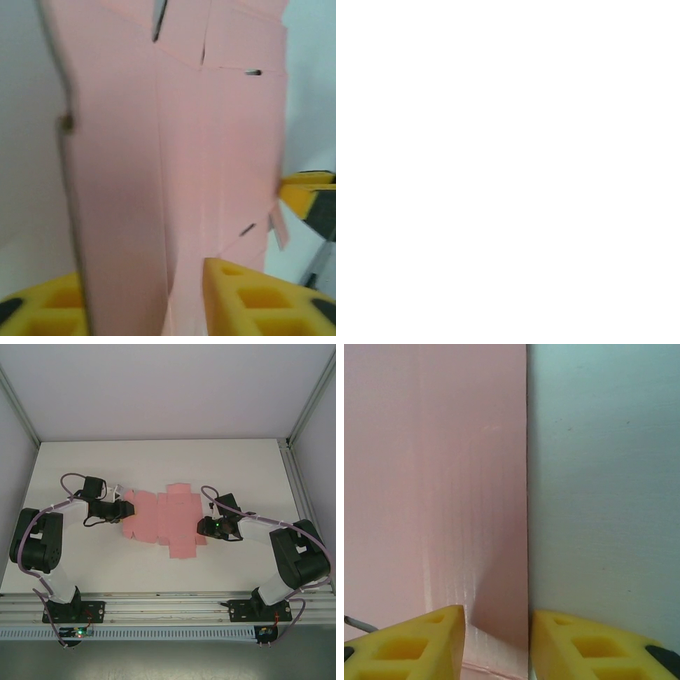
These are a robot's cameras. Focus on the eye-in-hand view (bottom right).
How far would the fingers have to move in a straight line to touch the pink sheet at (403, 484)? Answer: approx. 61 millimetres
